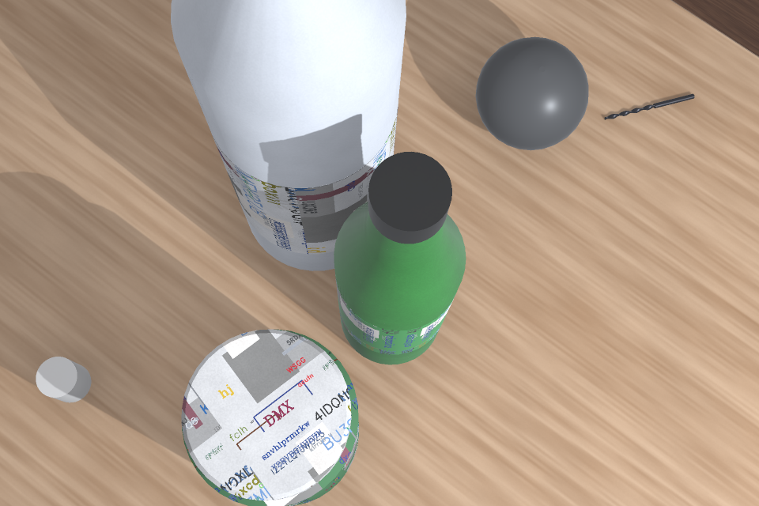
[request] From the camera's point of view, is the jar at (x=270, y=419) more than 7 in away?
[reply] yes
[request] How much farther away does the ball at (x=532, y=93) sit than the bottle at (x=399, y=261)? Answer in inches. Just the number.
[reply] 6.1
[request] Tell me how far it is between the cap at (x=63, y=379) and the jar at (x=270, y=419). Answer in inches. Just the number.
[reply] 6.3
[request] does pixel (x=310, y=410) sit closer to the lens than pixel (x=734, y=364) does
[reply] yes
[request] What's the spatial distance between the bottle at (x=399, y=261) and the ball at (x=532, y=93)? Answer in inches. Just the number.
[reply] 7.8
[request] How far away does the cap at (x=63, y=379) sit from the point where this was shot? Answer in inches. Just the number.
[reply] 20.3
